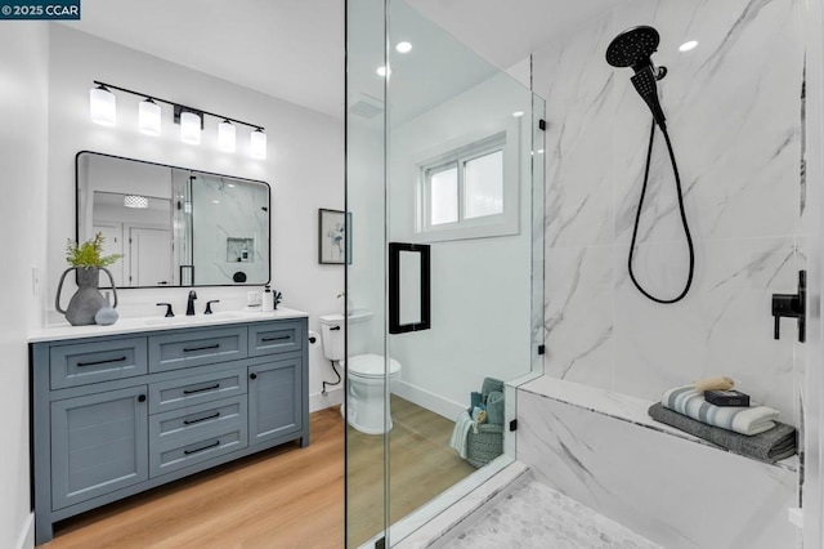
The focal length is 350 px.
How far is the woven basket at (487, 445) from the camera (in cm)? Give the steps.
Opposite edges: (481, 423), (481, 467)
Actual size ≈ 21.1 cm
Apparent size = 467 - 423 = 44 px
Distance from the camera = focal length * actual size / apparent size = 350 * 21.1 / 44 = 167.8 cm
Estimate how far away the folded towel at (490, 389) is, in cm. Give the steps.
Opposite edges: (487, 376), (487, 402)
Actual size ≈ 13.6 cm
Apparent size = 402 - 376 = 26 px
Distance from the camera = focal length * actual size / apparent size = 350 * 13.6 / 26 = 183.1 cm
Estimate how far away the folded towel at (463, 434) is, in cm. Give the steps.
Opposite edges: (467, 411), (458, 455)
Actual size ≈ 22.4 cm
Apparent size = sqrt((467 - 458)^2 + (455 - 411)^2) = 45 px
Distance from the camera = focal length * actual size / apparent size = 350 * 22.4 / 45 = 174.2 cm
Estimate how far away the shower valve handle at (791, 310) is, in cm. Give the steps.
Opposite edges: (800, 270), (800, 342)
Actual size ≈ 23.4 cm
Apparent size = 342 - 270 = 72 px
Distance from the camera = focal length * actual size / apparent size = 350 * 23.4 / 72 = 113.7 cm
